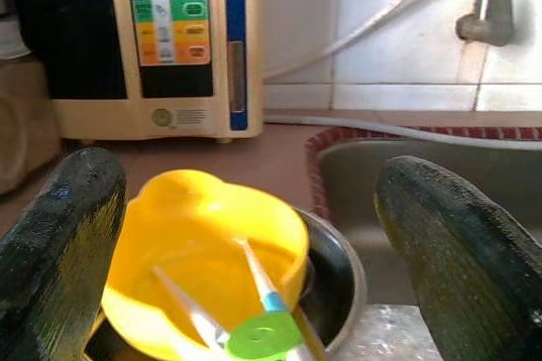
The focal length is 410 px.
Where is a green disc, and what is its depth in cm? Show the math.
Position in the image: (260, 341)
Opposite edges: (229, 354), (297, 327)
Span in the image = √((297 − 229)² + (354 − 327)²) = 73 px
Actual span ≈ 2.5 cm
Distance = focal length × actual span ÷ span in the image = 410 × 2.5 ÷ 73 = 14.0 cm
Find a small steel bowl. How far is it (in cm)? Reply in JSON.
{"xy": [332, 301], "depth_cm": 20.8}
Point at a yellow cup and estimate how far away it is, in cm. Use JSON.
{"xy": [187, 215], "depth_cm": 26.2}
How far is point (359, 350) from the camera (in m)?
0.171
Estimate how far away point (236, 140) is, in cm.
46.4
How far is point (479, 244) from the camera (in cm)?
6.6
